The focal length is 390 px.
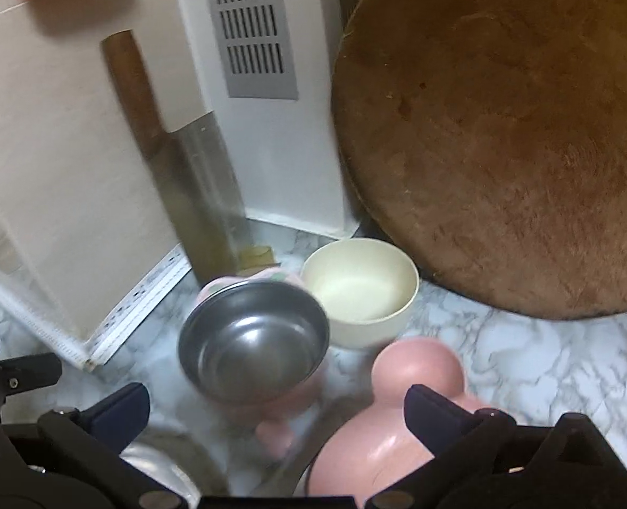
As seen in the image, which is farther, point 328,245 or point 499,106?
point 328,245

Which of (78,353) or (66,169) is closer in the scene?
(66,169)

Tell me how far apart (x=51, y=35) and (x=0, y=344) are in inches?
17.11

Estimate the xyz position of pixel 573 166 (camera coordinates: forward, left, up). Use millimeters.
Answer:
(260, -206, 75)

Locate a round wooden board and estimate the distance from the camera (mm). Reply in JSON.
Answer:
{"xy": [526, 119], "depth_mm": 256}

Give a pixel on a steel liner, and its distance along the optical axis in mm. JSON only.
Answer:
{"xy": [252, 347], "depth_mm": 357}

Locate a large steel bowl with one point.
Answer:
[159,464]

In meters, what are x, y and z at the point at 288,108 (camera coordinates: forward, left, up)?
(0.359, 0.022, 0.139)

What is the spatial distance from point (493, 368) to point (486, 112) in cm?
23.3

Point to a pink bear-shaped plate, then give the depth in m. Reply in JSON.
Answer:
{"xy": [393, 427], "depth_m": 0.274}

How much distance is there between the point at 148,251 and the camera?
14.70 inches

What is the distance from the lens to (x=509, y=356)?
1.159ft

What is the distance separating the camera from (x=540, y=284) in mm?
350

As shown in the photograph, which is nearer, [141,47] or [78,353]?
[141,47]

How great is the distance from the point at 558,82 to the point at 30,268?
0.42 m

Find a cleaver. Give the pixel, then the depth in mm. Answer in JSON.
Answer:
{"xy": [185, 167], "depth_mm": 364}

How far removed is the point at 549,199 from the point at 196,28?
35.7 cm

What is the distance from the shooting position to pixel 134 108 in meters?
0.29

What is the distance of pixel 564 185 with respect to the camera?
0.900 feet

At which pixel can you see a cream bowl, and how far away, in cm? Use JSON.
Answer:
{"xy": [361, 289], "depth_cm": 43.8}

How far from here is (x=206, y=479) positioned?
0.29 m

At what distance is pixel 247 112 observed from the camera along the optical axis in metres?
0.38

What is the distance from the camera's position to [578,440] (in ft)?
0.23
